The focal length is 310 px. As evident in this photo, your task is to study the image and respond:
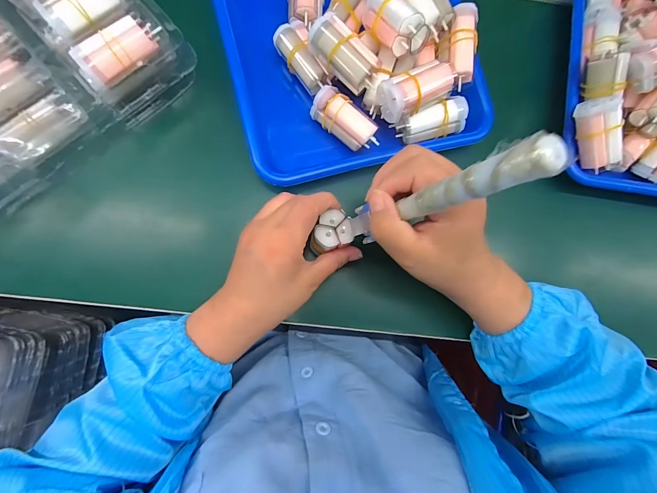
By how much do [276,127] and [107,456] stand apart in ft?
1.06

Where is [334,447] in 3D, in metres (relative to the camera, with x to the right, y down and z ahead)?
(0.004, 0.156, 0.244)

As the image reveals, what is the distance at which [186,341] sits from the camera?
0.26 m

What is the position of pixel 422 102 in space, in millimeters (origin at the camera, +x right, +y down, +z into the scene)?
(91, -139, 304)

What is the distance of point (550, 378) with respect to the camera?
0.880 ft

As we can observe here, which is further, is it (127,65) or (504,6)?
(504,6)

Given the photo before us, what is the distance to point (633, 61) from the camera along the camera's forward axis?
11.83 inches

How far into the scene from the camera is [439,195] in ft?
0.58

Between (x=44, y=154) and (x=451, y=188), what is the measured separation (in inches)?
13.82

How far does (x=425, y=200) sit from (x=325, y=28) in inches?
7.47

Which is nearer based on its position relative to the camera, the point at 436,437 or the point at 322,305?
the point at 436,437

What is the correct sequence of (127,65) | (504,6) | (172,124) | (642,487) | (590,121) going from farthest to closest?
(504,6)
(172,124)
(590,121)
(127,65)
(642,487)

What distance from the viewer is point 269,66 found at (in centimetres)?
34.1

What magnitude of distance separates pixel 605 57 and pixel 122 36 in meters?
0.44

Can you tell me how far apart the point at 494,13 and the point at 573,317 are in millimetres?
490

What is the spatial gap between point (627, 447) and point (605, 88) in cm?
31.8

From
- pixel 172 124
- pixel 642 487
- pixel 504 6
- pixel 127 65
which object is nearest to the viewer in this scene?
pixel 642 487

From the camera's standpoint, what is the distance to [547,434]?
28.1 centimetres

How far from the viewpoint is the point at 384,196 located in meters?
0.21

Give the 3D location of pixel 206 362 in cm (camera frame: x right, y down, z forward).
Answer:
(-10.1, 9.6, 26.0)

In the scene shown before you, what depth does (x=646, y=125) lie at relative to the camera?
0.986ft

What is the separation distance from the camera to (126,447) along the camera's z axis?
25.4cm

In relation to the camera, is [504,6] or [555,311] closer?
[555,311]
